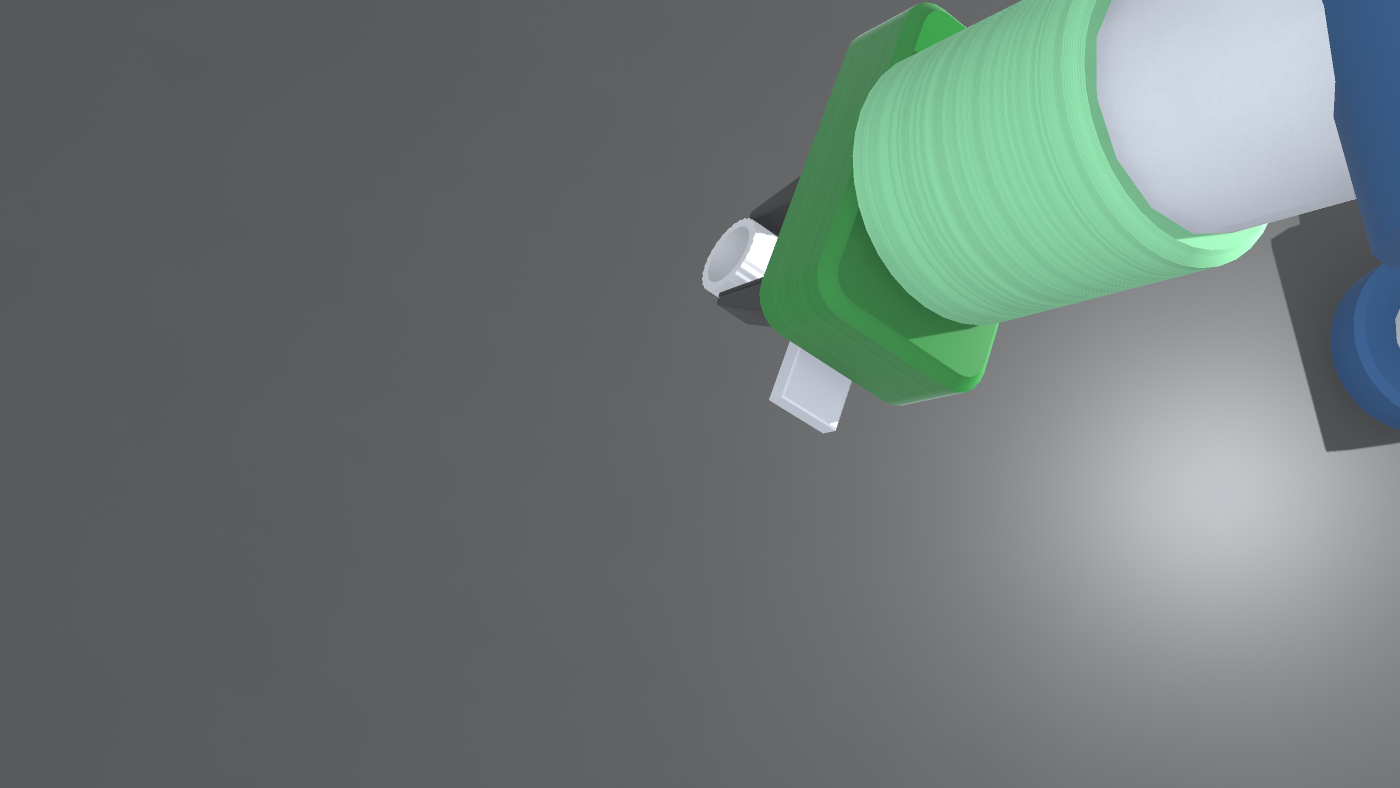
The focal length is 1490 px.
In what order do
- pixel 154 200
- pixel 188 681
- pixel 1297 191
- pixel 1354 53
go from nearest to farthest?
pixel 1354 53 → pixel 1297 191 → pixel 188 681 → pixel 154 200

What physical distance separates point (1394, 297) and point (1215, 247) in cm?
52.5

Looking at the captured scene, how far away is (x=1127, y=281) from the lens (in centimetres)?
30.6

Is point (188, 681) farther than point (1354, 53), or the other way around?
point (188, 681)

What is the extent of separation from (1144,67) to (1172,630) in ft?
1.753

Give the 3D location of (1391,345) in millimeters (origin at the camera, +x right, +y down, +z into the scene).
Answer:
(349, -24, 750)

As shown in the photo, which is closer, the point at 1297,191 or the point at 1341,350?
the point at 1297,191

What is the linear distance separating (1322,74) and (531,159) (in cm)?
58.7

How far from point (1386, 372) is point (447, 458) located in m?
0.476

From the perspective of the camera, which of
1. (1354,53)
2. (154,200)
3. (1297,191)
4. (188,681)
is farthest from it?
(154,200)

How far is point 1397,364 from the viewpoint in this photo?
74.7 centimetres

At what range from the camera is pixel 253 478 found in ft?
2.473

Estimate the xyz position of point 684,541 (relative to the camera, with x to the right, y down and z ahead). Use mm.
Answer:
(-8, 75, 753)

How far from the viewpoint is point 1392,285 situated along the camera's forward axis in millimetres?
756

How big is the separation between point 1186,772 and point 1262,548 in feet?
0.396

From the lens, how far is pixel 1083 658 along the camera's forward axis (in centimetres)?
74.6

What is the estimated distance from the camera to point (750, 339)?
0.777 meters

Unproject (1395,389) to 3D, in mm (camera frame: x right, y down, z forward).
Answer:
(348, -2, 745)

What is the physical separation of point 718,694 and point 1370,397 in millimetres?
365

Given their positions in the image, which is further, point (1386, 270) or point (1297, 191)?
point (1386, 270)

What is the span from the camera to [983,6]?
82.1cm

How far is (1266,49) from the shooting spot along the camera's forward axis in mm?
251

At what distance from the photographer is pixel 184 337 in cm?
76.8
